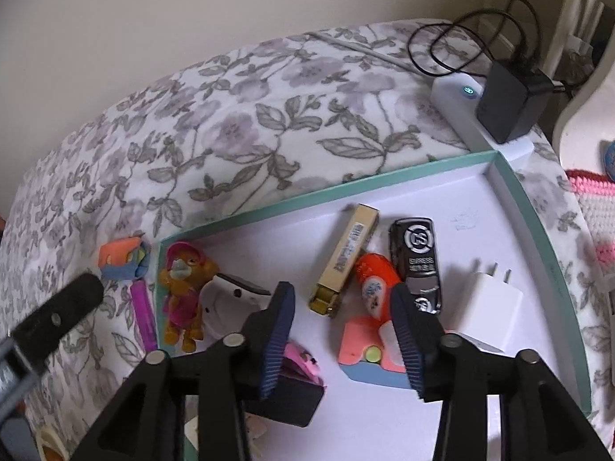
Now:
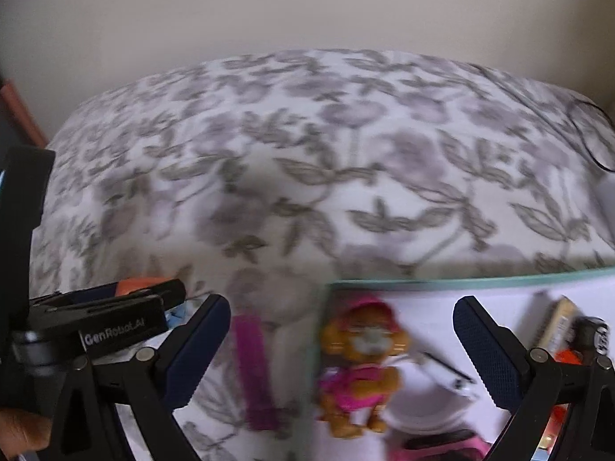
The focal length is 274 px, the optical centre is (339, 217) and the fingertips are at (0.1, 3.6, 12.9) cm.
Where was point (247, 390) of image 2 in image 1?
[142, 335]
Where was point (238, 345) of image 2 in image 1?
[134, 306]
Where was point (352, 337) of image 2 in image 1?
[170, 271]
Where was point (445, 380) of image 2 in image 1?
[230, 291]
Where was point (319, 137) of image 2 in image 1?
[173, 145]
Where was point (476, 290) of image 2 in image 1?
[261, 221]
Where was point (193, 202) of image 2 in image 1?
[105, 221]
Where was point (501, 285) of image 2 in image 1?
[278, 211]
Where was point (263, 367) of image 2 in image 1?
[150, 316]
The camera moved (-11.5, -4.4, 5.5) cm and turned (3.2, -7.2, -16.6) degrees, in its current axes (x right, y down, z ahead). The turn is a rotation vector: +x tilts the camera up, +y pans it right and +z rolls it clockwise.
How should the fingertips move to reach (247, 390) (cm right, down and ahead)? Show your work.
In image 1: (142, 335)
Lens distortion: too large to triangulate
Estimated depth ≈ 13.8 cm
Right of the camera ≈ -5.7 cm
Down from the camera ≈ 10.8 cm
From the fingertips = (right, down, depth) - fingertips = (-5.7, 10.8, 13.8) - (0.1, 3.6, 12.9) = (-5.8, 7.2, 0.9) cm
Is that point where the fingertips would close? no
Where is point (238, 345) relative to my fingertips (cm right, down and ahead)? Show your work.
In image 1: (134, 306)
Lens distortion: too large to triangulate
Estimated depth ≈ 15.5 cm
Right of the camera ≈ -6.6 cm
Down from the camera ≈ 8.3 cm
From the fingertips = (right, down, depth) - fingertips = (-6.6, 8.3, 15.5) - (0.1, 3.6, 12.9) = (-6.7, 4.7, 2.6) cm
Is that point where the fingertips would close? no
